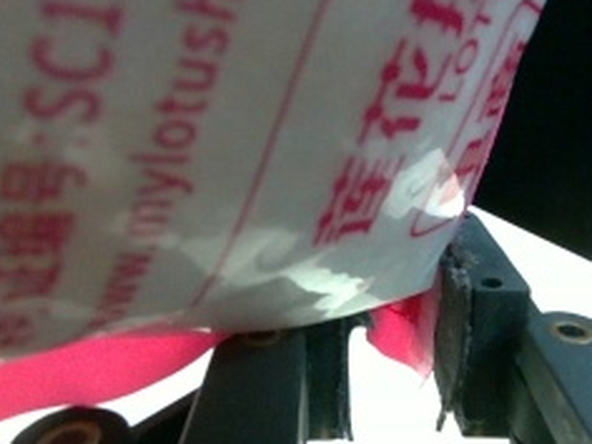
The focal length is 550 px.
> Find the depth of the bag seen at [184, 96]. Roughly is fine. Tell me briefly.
Its depth is about 0.04 m.
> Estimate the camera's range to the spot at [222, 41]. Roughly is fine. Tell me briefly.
About 0.04 m from the camera.
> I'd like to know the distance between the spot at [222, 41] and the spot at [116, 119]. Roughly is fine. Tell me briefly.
It's about 0.01 m.
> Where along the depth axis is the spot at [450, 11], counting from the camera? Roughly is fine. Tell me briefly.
0.05 m, roughly.
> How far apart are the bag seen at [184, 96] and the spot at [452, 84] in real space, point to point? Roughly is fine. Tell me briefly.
~0.03 m
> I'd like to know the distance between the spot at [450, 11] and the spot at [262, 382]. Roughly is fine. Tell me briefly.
Straight line: 0.05 m.
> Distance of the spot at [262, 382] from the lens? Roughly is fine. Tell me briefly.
Depth: 0.06 m.
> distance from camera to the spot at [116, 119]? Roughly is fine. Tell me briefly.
Approximately 0.04 m.
